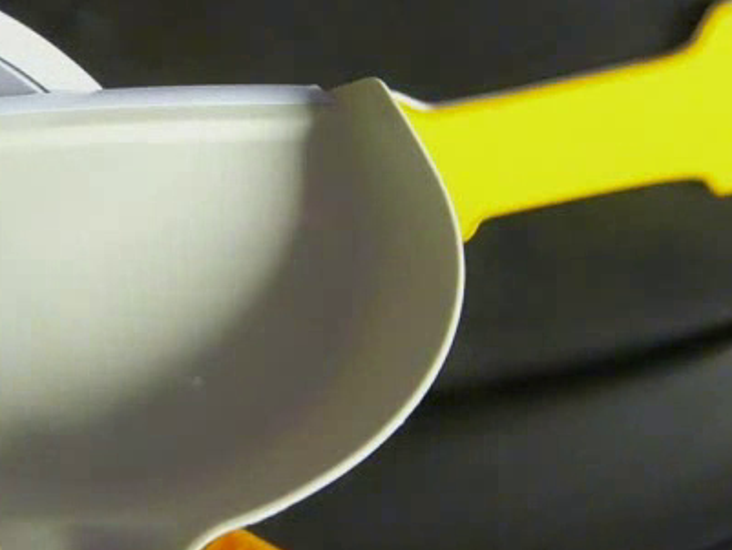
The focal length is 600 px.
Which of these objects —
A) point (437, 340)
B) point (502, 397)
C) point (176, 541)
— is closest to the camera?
point (176, 541)

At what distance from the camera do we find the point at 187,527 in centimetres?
11.9

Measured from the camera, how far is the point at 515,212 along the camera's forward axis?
406mm

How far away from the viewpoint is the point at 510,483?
24.09 inches

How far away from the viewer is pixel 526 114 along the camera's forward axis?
12.81 inches

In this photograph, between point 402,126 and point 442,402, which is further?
point 442,402

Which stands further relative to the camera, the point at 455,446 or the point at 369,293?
the point at 455,446

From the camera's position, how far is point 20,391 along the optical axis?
13.9cm

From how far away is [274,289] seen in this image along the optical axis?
7.00 inches

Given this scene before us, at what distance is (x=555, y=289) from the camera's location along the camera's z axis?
0.488m

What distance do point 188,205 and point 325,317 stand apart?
5.7 centimetres

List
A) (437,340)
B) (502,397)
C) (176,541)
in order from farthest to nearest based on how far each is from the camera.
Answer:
1. (502,397)
2. (437,340)
3. (176,541)

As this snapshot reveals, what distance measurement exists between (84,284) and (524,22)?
0.267m

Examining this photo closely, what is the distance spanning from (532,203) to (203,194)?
10.82 inches

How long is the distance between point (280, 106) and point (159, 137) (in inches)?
1.71

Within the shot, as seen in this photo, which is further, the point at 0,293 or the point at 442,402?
the point at 442,402

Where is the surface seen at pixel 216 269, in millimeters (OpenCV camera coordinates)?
(-45, -2, 173)

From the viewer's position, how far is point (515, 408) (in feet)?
2.051

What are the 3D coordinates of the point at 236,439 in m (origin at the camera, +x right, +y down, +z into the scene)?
(-0.033, 0.051, 0.153)

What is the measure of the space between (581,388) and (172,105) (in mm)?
571

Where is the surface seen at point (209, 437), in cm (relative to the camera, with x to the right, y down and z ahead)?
(-4.1, 5.1, 15.2)

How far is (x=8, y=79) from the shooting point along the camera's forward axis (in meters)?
0.160

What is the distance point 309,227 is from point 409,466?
20.70 inches
